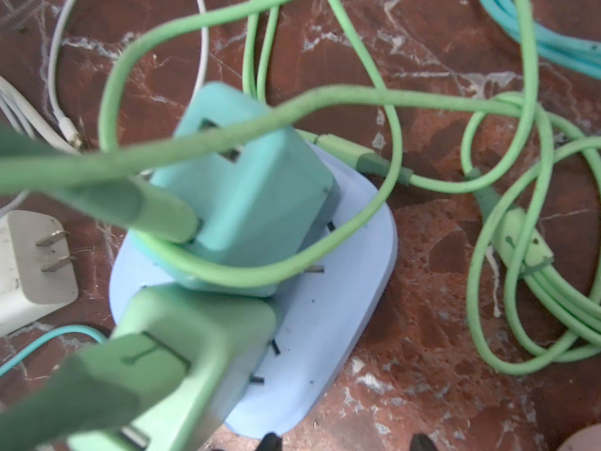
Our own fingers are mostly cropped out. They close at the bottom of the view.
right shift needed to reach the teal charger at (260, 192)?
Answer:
nope
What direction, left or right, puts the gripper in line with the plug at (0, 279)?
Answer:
left
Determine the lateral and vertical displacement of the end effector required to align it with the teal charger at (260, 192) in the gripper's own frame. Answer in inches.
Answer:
0.6 inches left / 2.7 inches up
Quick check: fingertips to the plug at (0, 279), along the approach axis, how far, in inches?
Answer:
2.9 inches
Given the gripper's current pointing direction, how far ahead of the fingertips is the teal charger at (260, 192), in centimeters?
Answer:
0.7 centimeters
